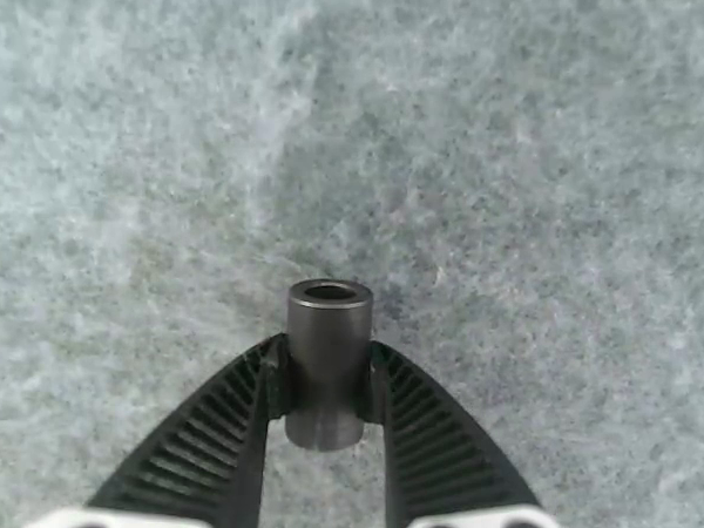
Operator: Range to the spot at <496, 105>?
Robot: About 12.2 centimeters
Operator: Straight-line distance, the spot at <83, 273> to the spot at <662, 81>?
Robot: About 14.4 centimeters
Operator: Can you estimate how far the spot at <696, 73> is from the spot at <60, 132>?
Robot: About 14.7 centimeters
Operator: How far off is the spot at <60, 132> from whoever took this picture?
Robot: About 12.5 centimeters
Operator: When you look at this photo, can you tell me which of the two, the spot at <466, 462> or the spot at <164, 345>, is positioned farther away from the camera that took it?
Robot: The spot at <164, 345>
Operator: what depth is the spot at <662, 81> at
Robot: About 12.0 centimeters
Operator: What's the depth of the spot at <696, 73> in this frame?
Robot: About 12.0 centimeters
